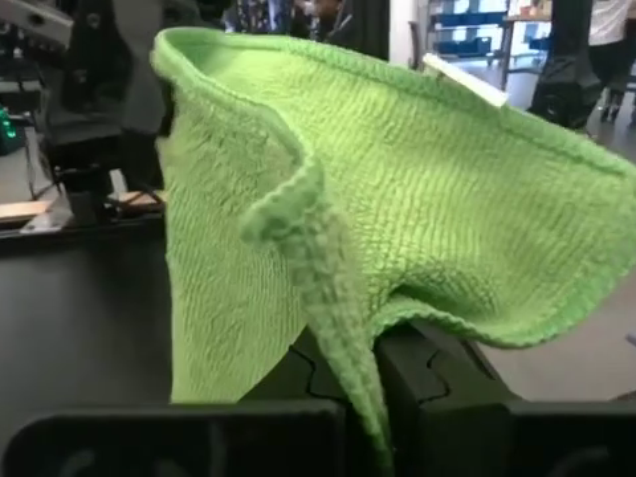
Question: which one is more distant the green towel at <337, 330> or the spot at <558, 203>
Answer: The spot at <558, 203>

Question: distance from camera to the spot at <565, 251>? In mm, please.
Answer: 111 mm

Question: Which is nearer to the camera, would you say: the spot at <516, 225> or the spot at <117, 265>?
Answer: The spot at <516, 225>

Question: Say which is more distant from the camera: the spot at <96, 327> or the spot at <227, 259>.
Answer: The spot at <96, 327>

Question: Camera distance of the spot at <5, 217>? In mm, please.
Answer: 527 mm

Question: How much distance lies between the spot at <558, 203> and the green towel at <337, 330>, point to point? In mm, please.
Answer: 75 mm

